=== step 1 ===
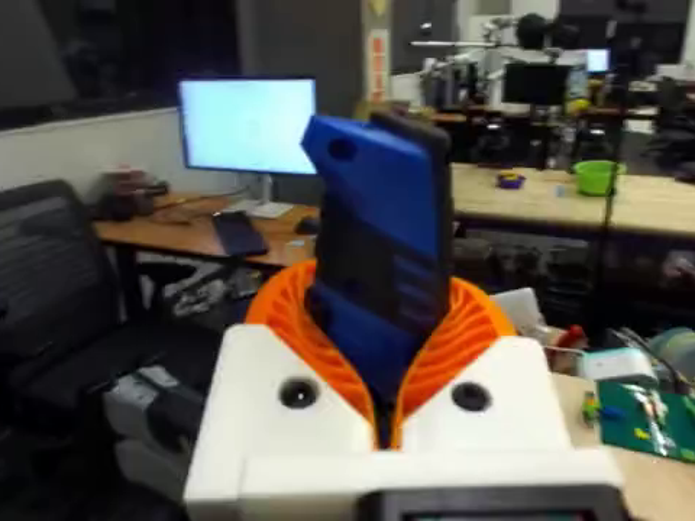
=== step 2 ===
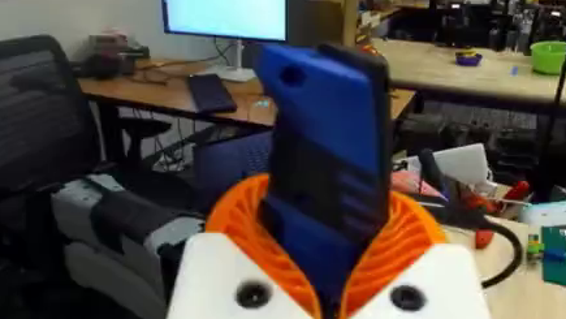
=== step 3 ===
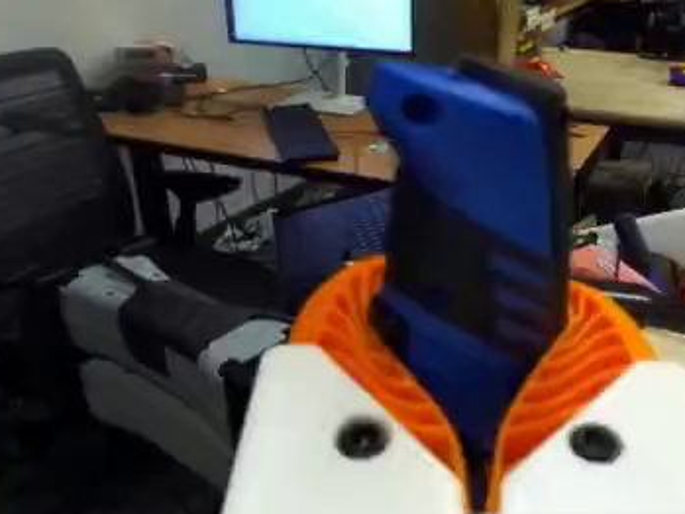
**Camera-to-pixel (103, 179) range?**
Roughly 1.96 m.

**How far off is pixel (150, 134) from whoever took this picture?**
Roughly 1.91 m.

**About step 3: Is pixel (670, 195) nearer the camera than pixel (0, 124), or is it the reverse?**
Pixel (0, 124).

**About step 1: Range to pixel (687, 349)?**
Roughly 1.02 m.

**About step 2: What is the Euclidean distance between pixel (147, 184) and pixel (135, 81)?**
Roughly 0.45 m.

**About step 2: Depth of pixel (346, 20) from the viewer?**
Roughly 2.29 m.

